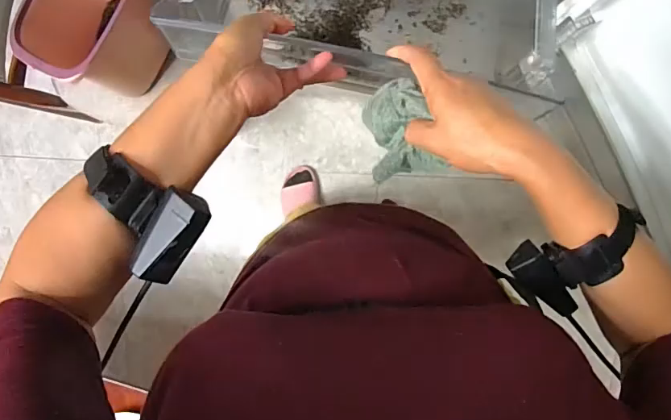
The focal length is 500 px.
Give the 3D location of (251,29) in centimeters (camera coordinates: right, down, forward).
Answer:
(-7.1, -14.4, 38.0)

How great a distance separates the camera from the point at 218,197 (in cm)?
139.9

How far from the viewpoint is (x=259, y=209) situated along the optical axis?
4.626ft

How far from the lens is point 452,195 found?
1400 millimetres

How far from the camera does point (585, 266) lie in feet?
1.11

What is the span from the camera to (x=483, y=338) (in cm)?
28.5

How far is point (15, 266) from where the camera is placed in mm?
305

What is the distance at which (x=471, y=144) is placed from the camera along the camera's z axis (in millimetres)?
344

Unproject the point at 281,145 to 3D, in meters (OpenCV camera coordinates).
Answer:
(-0.157, -0.184, 1.410)

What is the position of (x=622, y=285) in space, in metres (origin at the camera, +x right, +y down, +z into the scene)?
(0.218, 0.063, 0.332)

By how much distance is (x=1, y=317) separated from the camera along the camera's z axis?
27.9 centimetres

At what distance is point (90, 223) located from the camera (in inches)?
12.55
